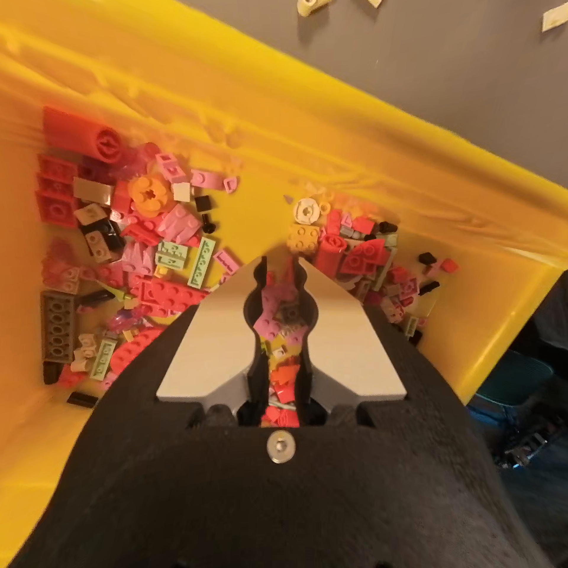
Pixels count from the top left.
Okay, the yellow bin near (276, 107) versus point (132, 346): which one's closer to the camera?
=> Looks like the yellow bin near (276, 107).
Tell me whether point (31, 537) is closer to the camera than point (77, 165). Write 1 for yes and 0 for no.
=> 1
In this picture, how far from the camera is the red round brick near (330, 250)? A rough figure will do.
=> I'd estimate 6 inches.
Let me know the depth of point (175, 269). A rough figure will do.
=> Roughly 6 inches from the viewpoint.
For this image, determine the depth of the yellow-orange square brick near (302, 241). A rough figure will do.
=> It's 6 inches away.
Range to point (73, 137)? A rough figure will do.
=> Close to 4 inches.
